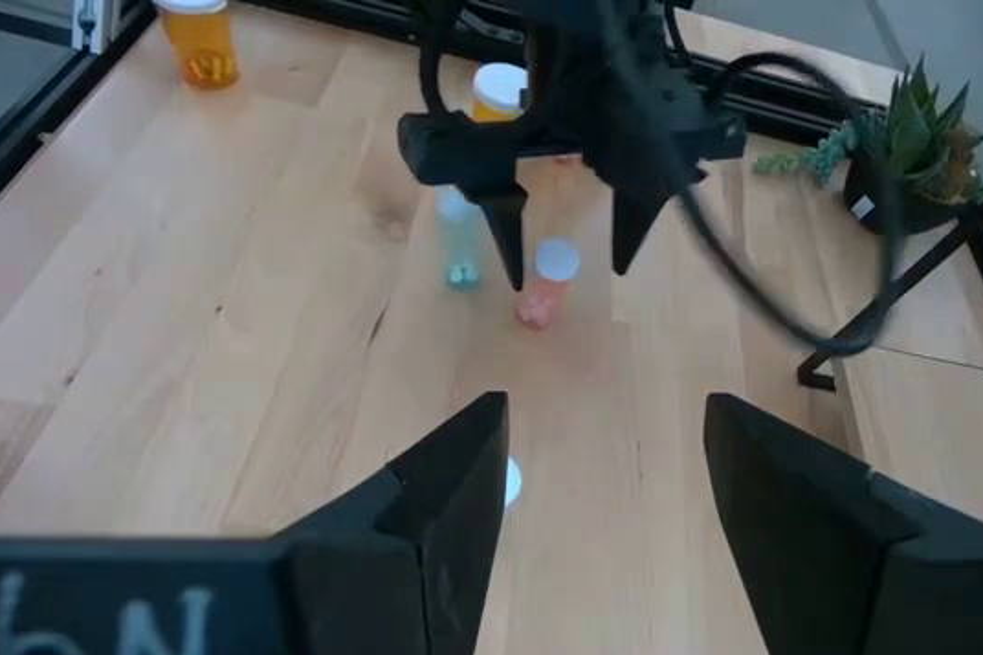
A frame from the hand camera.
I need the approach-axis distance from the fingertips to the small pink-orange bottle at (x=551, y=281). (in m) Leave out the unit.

0.223

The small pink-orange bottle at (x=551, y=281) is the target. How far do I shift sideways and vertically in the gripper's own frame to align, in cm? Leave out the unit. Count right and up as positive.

[-1.2, -3.7]

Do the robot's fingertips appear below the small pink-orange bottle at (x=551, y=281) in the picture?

yes

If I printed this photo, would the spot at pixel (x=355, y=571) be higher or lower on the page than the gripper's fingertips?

lower

